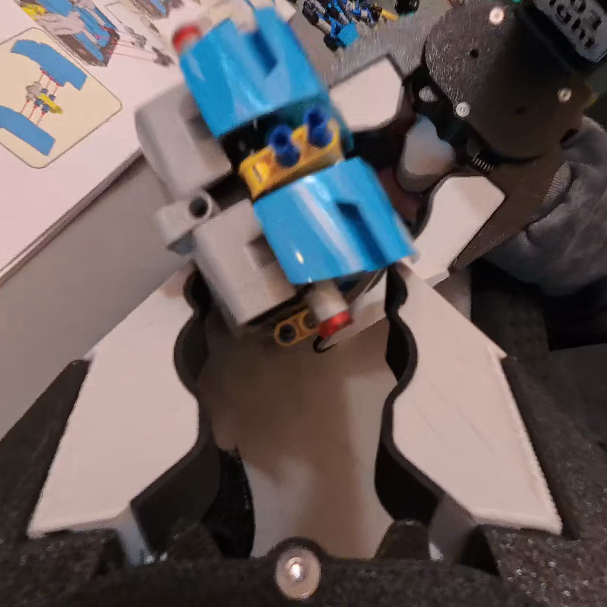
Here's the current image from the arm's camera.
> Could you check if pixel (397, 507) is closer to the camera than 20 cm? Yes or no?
Yes.
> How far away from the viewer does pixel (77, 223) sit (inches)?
Approximately 6.2 in.
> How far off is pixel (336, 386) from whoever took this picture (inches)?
Approximately 8.3 in.
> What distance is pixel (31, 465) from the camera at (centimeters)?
Approximately 6.8 cm.
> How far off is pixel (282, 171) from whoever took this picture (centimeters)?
Approximately 9.4 cm.
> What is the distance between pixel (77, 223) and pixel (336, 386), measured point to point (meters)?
Approximately 0.135 m.
